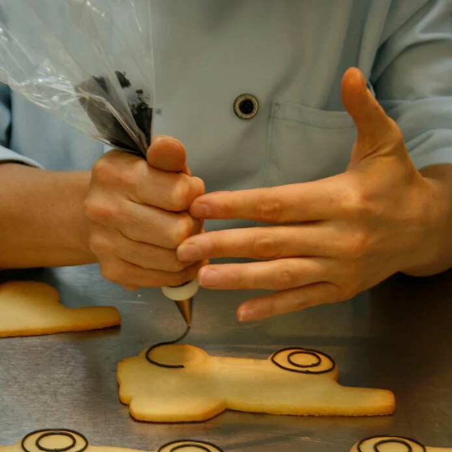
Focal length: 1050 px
Question: What depth does the camera see the plain sugar cookie located at (239, 385) at?
Answer: 55 cm

Question: What depth does the camera see pixel (337, 188) at?
Answer: 56 cm

Question: What depth does the camera see pixel (40, 28) at?
Answer: 52 cm

Question: What depth does the camera see pixel (155, 221) at?
Answer: 55 cm

Question: What depth does the camera see pixel (274, 1) at?
Answer: 67 cm

Question: Calculate the distance from pixel (40, 28) to the plain sugar cookie located at (239, 385).
Answer: 21 cm

Question: Pixel (155, 221) from pixel (274, 1), distance?
Answer: 20 cm

